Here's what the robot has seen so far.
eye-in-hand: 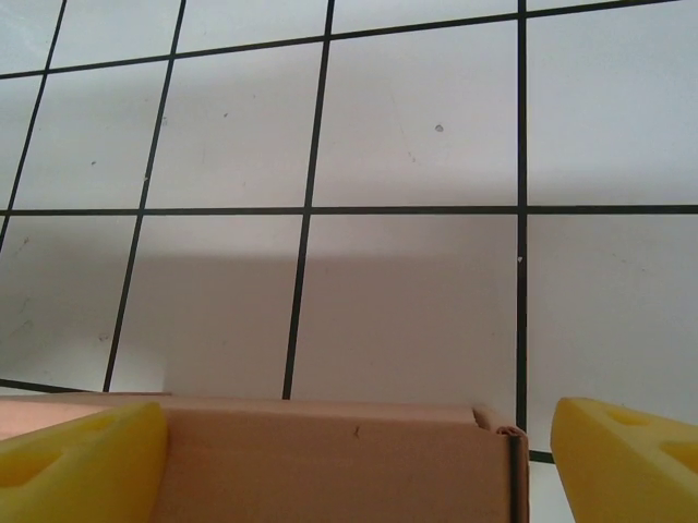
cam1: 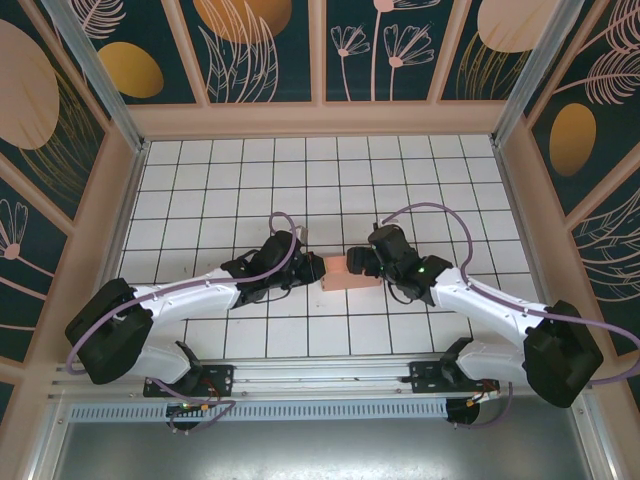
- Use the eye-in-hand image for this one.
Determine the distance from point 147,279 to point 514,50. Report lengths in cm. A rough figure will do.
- 22 centimetres
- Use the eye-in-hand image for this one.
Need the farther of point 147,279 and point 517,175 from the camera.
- point 147,279
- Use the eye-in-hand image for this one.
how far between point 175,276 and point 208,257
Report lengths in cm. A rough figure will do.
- 2 centimetres
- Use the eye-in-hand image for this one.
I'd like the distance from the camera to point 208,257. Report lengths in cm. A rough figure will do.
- 22 centimetres
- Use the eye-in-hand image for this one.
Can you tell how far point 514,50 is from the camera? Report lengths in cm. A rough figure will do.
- 20 centimetres
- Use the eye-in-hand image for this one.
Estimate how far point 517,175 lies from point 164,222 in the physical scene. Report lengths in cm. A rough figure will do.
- 18 centimetres
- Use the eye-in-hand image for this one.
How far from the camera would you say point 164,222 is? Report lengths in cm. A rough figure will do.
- 23 centimetres
